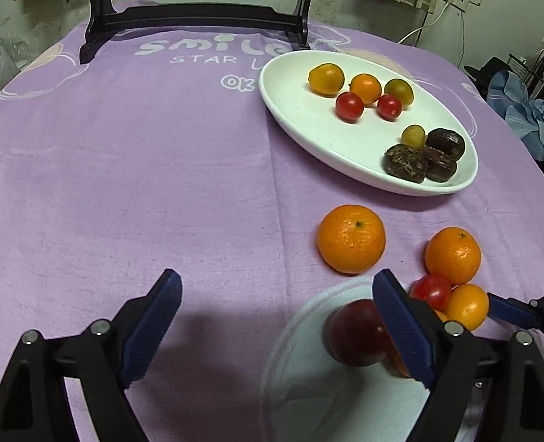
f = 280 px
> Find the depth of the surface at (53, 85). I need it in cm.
23.5 cm.
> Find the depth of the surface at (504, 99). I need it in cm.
72.7 cm.
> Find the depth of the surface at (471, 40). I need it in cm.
83.1 cm.
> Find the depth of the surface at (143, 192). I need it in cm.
18.3 cm.
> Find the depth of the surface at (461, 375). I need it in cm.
5.1 cm.
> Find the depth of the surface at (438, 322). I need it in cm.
7.6 cm.
